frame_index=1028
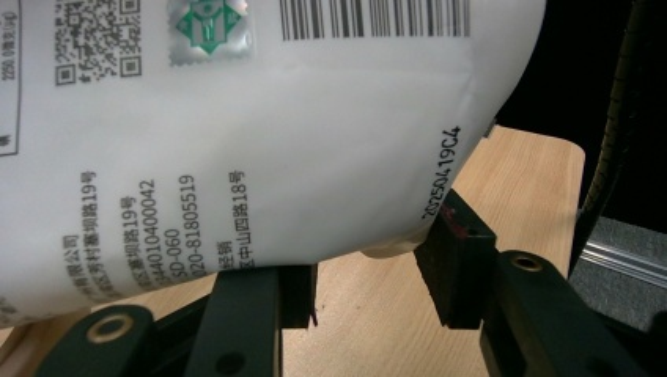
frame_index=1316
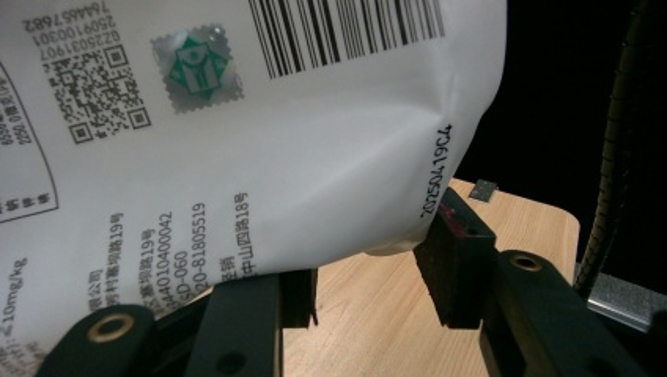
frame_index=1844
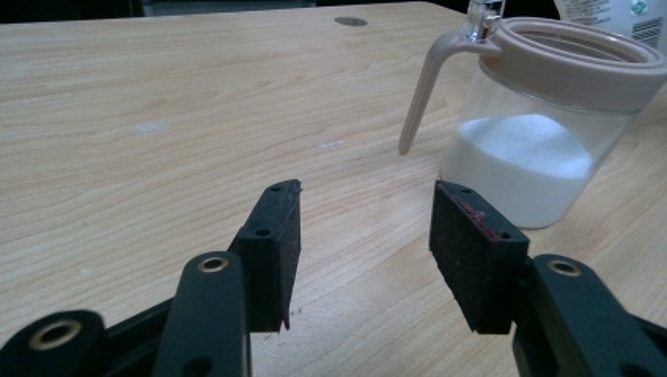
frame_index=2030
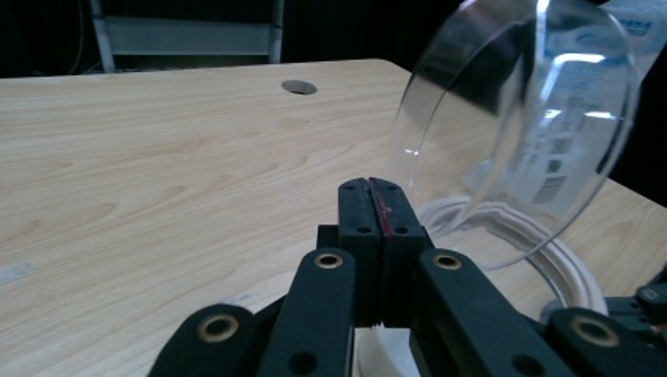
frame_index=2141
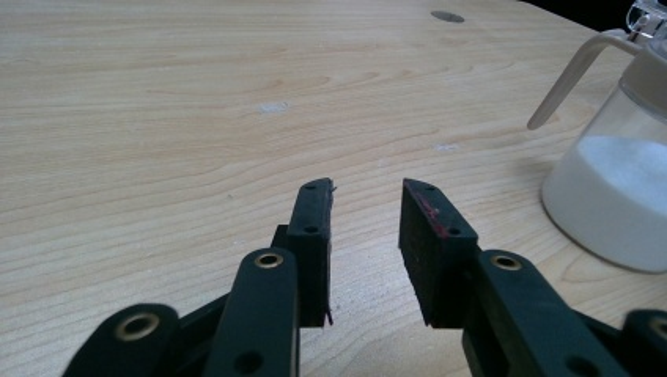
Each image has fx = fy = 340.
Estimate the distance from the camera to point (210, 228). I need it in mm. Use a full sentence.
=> Point (210, 228) appears at a camera distance of 163 mm.
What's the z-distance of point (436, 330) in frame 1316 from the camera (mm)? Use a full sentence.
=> The distance between the camera and point (436, 330) in frame 1316 comes out to 226 mm.
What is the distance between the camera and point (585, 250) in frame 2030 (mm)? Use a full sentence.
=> Along the camera's viewing axis, point (585, 250) in frame 2030 is 306 mm out.
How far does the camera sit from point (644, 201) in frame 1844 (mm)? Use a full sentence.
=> Relative to the camera, point (644, 201) in frame 1844 sits at a depth of 227 mm.
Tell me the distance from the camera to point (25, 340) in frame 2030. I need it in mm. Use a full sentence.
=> The camera is separated from point (25, 340) in frame 2030 by 166 mm.
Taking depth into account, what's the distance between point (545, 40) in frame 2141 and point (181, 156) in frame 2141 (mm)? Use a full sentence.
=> From point (545, 40) in frame 2141 to point (181, 156) in frame 2141 it is 501 mm.
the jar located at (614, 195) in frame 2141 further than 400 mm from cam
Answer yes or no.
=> no
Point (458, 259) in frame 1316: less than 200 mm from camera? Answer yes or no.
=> yes
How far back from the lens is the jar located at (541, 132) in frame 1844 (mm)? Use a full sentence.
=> The camera is separated from the jar located at (541, 132) in frame 1844 by 161 mm.
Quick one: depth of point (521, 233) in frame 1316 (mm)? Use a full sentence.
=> Along the camera's viewing axis, point (521, 233) in frame 1316 is 316 mm out.
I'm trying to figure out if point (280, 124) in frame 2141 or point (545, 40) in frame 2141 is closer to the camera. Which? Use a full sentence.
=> Weighing point (280, 124) in frame 2141 against point (545, 40) in frame 2141 for camera distance, the nearer is point (280, 124) in frame 2141.
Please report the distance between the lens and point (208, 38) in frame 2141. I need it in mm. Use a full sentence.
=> Point (208, 38) in frame 2141 sits 320 mm from the camera.
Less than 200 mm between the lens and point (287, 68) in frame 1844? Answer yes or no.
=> no
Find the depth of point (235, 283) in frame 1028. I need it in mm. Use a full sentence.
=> Point (235, 283) in frame 1028 is at a depth of 61 mm.
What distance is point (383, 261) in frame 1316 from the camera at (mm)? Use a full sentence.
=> Along the camera's viewing axis, point (383, 261) in frame 1316 is 283 mm out.
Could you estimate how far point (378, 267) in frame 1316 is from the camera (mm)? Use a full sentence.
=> Point (378, 267) in frame 1316 appears at a camera distance of 276 mm.
